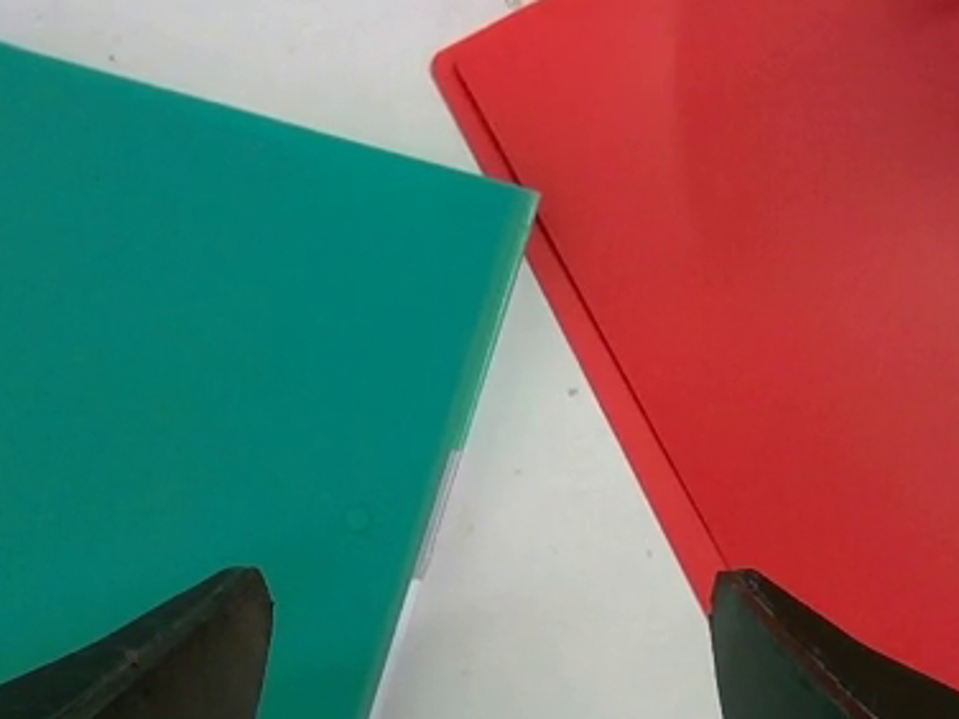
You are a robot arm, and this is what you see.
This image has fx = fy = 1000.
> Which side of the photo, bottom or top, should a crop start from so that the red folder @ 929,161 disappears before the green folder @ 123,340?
top
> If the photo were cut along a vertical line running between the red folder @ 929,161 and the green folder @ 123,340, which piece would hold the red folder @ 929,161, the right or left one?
right
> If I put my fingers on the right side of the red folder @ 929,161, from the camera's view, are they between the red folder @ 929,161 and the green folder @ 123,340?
no
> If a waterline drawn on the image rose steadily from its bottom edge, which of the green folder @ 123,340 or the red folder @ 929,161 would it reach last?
the red folder
